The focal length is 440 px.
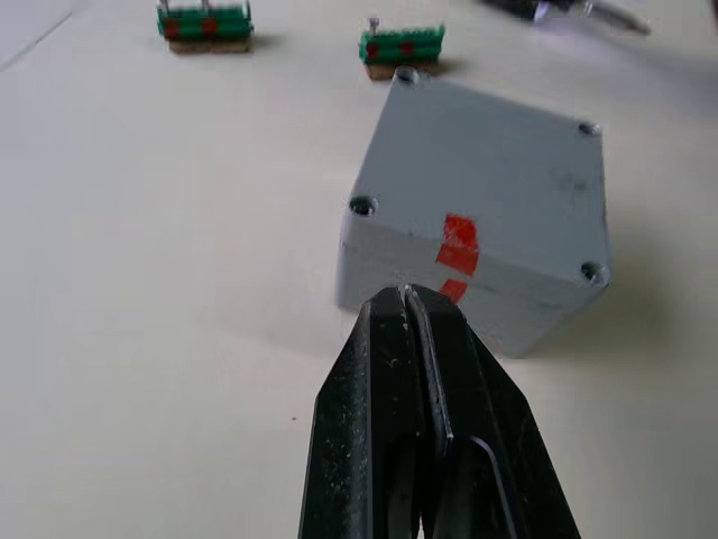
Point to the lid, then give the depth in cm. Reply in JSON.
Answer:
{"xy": [494, 168], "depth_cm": 14.0}

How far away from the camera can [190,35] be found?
23.6 cm

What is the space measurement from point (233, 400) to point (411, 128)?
0.11 m

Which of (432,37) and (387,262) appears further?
(432,37)

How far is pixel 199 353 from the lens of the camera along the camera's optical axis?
15.4 cm

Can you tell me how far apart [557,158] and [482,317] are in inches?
2.30

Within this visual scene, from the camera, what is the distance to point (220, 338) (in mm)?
158

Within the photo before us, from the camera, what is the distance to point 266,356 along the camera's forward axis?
0.16 meters

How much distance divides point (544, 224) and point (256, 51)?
0.643 ft

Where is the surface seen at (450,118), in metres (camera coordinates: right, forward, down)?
(0.031, 0.150, -0.051)

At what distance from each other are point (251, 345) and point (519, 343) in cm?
9.5

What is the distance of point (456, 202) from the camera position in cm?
13.0

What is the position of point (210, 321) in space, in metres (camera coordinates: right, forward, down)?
(-0.055, 0.161, 0.020)

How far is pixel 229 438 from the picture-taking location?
141 mm

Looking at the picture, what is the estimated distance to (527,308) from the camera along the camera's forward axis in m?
0.14

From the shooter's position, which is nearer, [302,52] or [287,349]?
[287,349]

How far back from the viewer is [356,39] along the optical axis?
26.2cm
